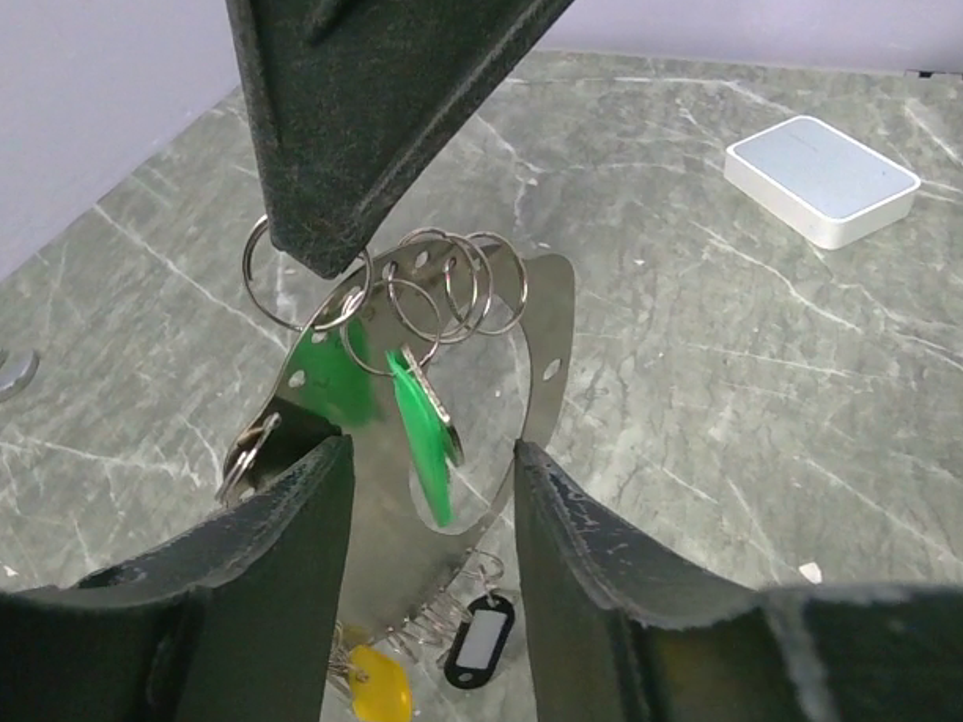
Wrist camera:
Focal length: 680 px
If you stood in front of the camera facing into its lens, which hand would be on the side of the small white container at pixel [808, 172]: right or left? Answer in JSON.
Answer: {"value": "left"}
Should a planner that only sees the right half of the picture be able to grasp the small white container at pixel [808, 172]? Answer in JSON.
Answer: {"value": "yes"}
